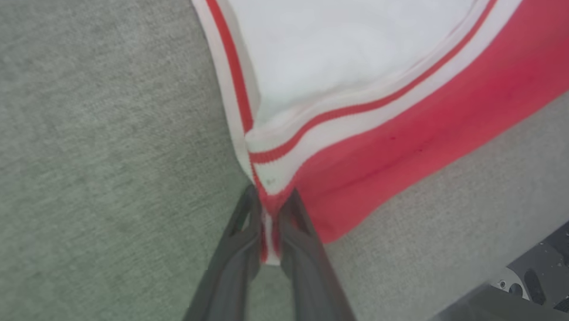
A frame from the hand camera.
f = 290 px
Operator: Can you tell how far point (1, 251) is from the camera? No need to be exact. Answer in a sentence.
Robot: In camera coordinates, point (1, 251) has a depth of 4 inches.
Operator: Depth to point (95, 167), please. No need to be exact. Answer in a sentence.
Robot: From where the picture was taken, point (95, 167) is about 4 inches away.
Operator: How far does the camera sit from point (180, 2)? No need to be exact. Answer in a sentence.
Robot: Point (180, 2) is at a depth of 4 inches.
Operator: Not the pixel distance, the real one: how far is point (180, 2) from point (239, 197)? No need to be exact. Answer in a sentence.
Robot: A straight line from point (180, 2) to point (239, 197) would be 3 inches long.
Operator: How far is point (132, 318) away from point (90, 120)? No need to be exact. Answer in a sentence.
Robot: Measured point to point, point (132, 318) and point (90, 120) are 3 inches apart.
